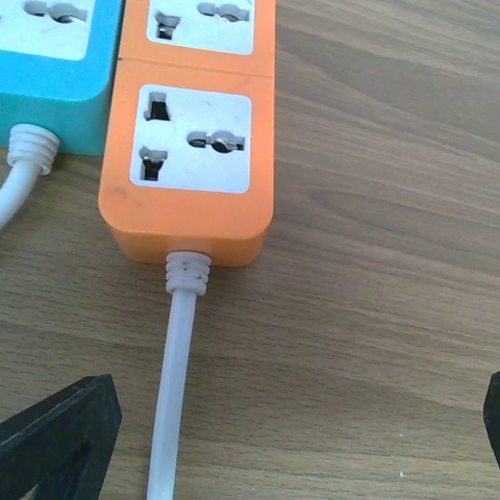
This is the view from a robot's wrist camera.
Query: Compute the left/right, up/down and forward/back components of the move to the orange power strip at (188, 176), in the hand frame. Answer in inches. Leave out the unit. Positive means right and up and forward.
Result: [-1.3, +1.6, +1.8]
